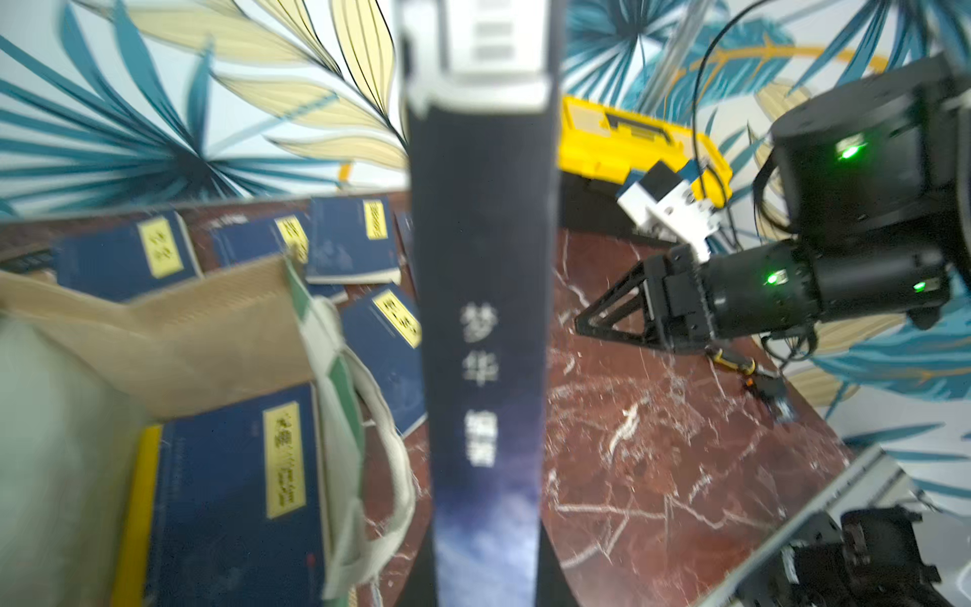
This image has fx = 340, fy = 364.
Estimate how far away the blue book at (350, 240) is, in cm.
50.6
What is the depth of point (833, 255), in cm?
20.5
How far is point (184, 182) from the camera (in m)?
0.53
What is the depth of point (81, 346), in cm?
22.7
